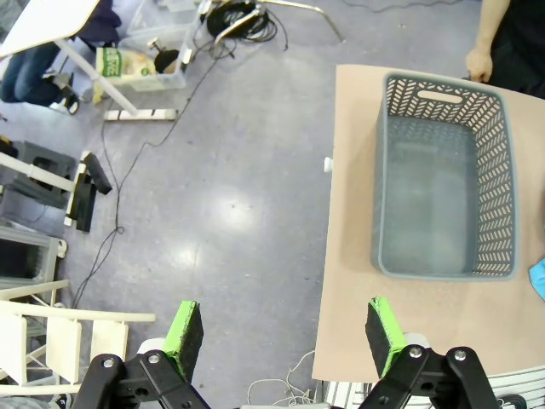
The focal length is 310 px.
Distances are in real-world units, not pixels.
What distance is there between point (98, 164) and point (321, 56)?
4.629 ft

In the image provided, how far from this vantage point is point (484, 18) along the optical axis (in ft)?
1.844

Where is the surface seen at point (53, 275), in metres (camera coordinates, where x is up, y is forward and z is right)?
(-0.400, 1.415, -1.245)

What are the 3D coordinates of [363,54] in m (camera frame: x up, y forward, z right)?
(0.827, 1.521, 0.499)

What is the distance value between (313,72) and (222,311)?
1293 millimetres

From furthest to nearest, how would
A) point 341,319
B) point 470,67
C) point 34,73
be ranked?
point 34,73 → point 470,67 → point 341,319

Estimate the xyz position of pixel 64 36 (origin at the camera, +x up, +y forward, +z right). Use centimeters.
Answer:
(56.5, 75.3, -69.7)

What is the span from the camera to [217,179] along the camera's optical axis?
1493 mm

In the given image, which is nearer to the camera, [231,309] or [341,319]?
[341,319]

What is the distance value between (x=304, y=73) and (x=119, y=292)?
151.9cm

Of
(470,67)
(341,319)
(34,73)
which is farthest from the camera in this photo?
(34,73)

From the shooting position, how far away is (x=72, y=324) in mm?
1017

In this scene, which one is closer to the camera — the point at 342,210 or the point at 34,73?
the point at 342,210

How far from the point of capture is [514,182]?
1.183ft

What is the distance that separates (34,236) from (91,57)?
1376 millimetres

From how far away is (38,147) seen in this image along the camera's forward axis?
1.396 meters

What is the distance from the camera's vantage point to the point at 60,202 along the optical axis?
5.181 feet

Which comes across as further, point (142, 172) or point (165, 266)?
point (142, 172)

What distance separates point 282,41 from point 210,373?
1.804m

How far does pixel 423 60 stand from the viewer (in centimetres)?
146.5

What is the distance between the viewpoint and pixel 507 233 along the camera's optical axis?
1.209 feet

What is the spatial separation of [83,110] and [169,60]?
72.2 cm

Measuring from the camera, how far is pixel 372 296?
482 millimetres
